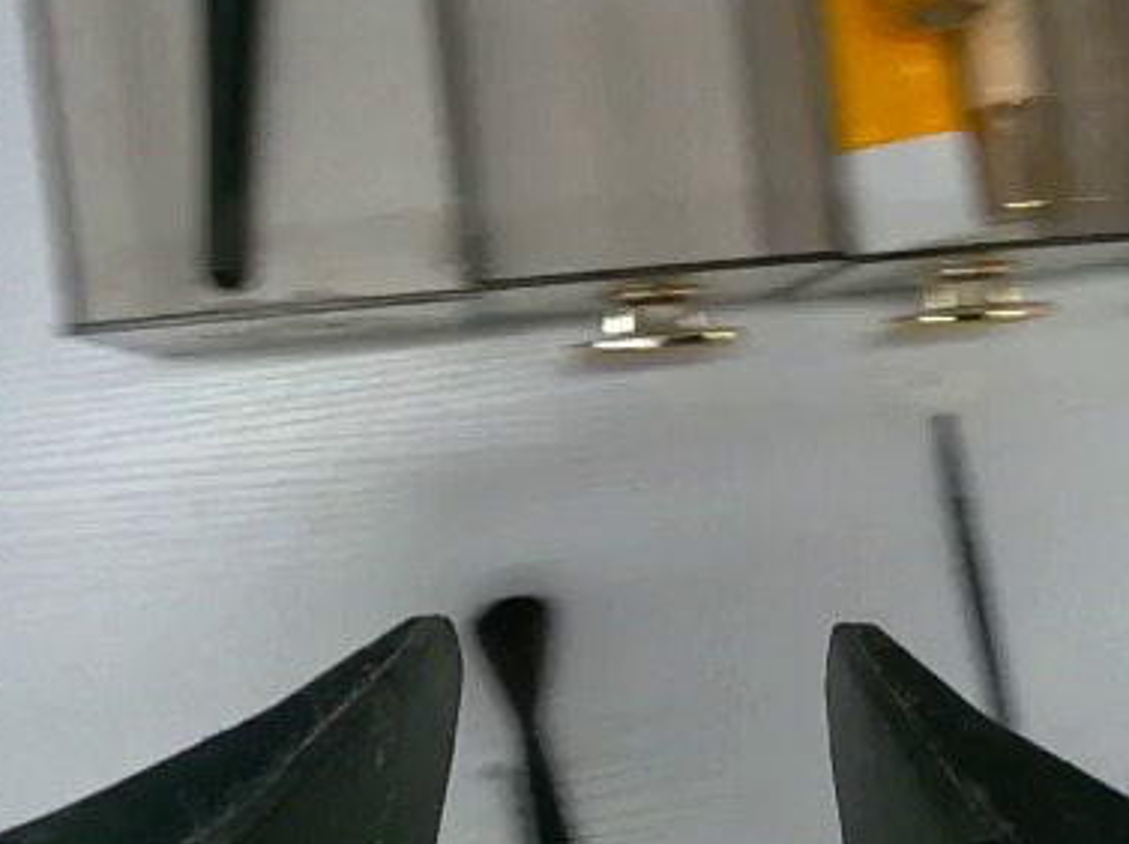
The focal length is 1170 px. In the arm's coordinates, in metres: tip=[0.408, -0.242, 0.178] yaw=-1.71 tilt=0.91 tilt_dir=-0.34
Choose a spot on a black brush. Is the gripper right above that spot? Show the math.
Black brush: at (513, 627)
Going straight down, the gripper lands at: (517, 577)
Gap right in the image ≈ -0.001 m
Gap up in the image ≈ -0.011 m
Image right, in the arm's axes = (cos(yaw), sin(yaw)) = (cos(-1.71), sin(-1.71)) = (-0.139, -0.990)
Image up, in the arm's axes = (-sin(yaw), cos(yaw)) = (0.990, -0.139)
Move = gap right × image right + gap up × image up = -0.001 × (-0.139, -0.990) + (-0.011) × (0.990, -0.139) = (-0.011, 0.003) m
Goal = tip + move = (0.408, -0.242) + (-0.011, 0.003) = (0.397, -0.239) m
Distance to move = √((-0.011)² + 0.003²) = 0.011 m
Lined up (within 0.02 m)? 0.011 < 0.02, so yes
